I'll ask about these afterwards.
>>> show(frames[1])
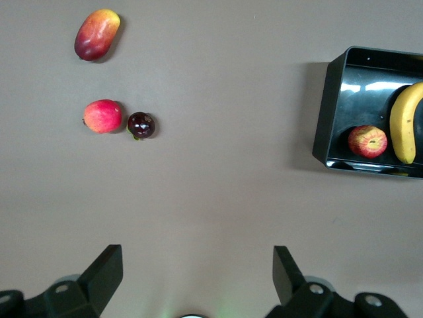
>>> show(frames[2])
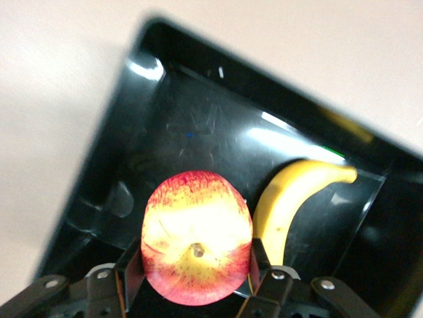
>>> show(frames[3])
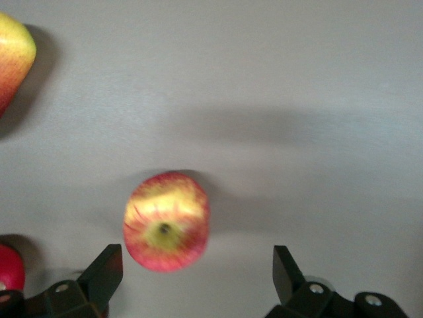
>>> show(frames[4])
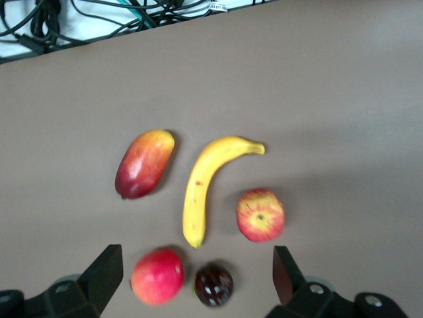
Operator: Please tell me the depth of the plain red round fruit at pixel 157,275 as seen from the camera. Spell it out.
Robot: Thirty-seven centimetres
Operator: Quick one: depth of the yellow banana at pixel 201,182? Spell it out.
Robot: Thirty-eight centimetres
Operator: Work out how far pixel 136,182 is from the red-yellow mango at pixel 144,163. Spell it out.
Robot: Three centimetres
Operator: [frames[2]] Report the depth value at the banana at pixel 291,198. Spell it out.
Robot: Twenty-seven centimetres
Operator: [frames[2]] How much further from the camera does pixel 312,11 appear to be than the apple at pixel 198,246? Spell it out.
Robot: Fifteen centimetres
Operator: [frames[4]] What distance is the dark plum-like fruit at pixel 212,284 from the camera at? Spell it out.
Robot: Thirty-seven centimetres
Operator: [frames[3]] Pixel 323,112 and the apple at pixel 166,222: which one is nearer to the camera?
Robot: The apple at pixel 166,222
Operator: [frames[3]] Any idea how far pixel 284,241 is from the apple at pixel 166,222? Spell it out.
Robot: Thirteen centimetres
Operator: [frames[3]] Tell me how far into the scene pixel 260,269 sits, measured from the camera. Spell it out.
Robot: Twenty-six centimetres
